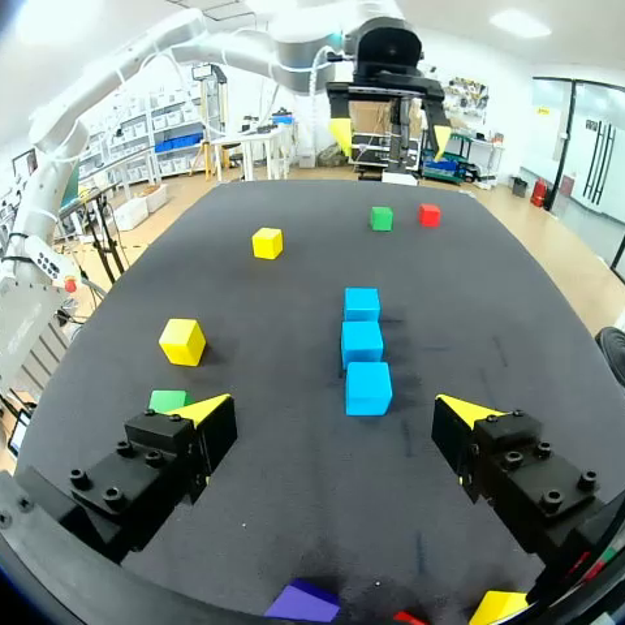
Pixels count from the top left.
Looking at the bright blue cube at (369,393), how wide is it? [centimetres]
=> 3.0 centimetres.
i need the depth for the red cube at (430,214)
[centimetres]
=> 44.7 centimetres.
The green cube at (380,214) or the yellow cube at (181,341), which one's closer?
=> The yellow cube.
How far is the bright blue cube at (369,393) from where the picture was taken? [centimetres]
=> 17.9 centimetres.
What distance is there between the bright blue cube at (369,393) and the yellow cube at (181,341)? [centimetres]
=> 15.6 centimetres.
